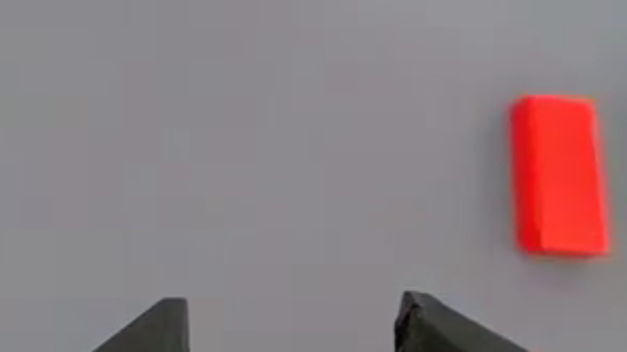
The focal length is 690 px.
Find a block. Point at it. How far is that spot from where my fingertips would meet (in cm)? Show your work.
Where the fingertips would meet: pixel (292, 330), depth ≈ 11.0 cm
Block: pixel (554, 121), depth ≈ 25.7 cm
Forward = object depth - fingertip depth = 25.7 - 11.0 = 14.7 cm
Right of the fingertips ≈ 11.2 cm
Down from the fingertips ≈ -5.3 cm
Total distance = √(forward² + right² + down²) = √(14.7² + 11.2² + (-5.3)²) = 19.2 cm
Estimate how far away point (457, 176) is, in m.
0.252
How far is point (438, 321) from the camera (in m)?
0.091
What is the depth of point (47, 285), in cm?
20.2
